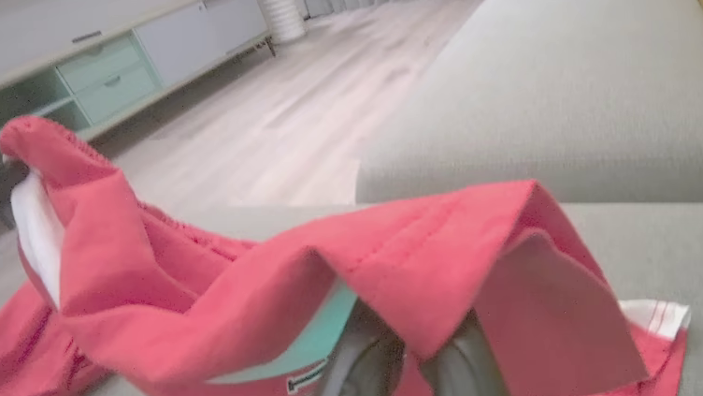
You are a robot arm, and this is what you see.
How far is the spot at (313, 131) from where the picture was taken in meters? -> 1.85
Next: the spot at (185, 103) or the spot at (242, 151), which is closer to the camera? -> spot at (242, 151)
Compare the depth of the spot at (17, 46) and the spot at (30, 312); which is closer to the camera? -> spot at (30, 312)
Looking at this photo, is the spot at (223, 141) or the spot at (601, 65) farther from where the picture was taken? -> spot at (223, 141)
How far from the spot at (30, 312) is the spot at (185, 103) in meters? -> 2.62
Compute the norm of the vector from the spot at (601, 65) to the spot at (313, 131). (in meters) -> 1.29
